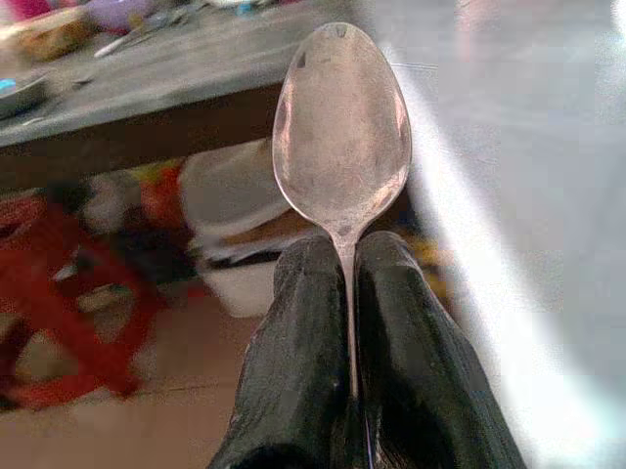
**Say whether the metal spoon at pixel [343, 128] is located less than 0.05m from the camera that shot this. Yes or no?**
no

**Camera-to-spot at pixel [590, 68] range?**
Roughly 0.260m.

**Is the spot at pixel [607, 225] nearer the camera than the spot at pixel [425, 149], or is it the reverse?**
The spot at pixel [607, 225] is in front.

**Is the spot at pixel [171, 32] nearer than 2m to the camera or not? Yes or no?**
yes

